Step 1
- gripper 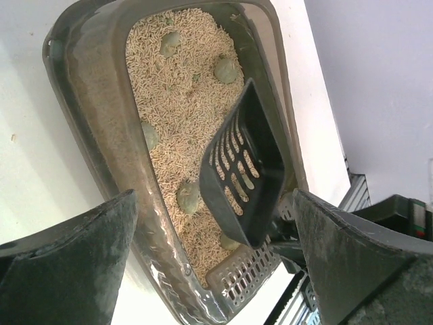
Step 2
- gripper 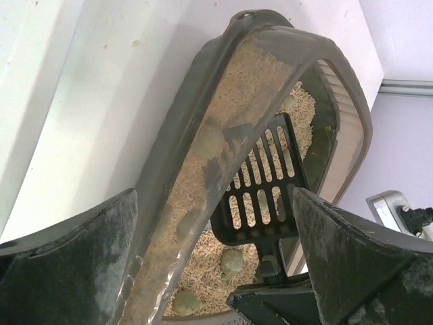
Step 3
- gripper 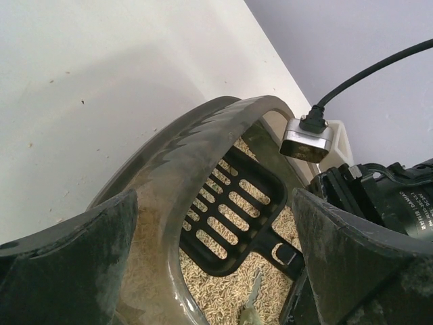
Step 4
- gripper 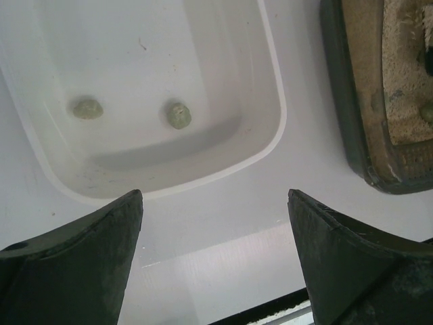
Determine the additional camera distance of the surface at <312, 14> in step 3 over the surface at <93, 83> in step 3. 0.301 metres
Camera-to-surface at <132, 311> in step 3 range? 0.138 metres
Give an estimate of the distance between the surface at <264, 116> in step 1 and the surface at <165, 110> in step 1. 0.125 metres
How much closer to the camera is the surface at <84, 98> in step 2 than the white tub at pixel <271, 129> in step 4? 0.135 metres
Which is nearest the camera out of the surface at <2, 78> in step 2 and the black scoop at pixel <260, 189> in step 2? the surface at <2, 78> in step 2
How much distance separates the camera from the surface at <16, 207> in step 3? 0.186 metres
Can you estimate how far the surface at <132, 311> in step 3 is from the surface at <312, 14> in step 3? 0.621 metres
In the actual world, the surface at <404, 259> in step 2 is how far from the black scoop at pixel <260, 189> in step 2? 0.192 metres
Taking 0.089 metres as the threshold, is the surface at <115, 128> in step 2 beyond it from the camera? yes
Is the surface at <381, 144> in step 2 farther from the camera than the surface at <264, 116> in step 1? yes
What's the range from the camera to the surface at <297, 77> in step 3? 0.645 metres
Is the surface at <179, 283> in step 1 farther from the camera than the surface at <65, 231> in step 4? yes
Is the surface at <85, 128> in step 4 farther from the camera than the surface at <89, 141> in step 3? yes
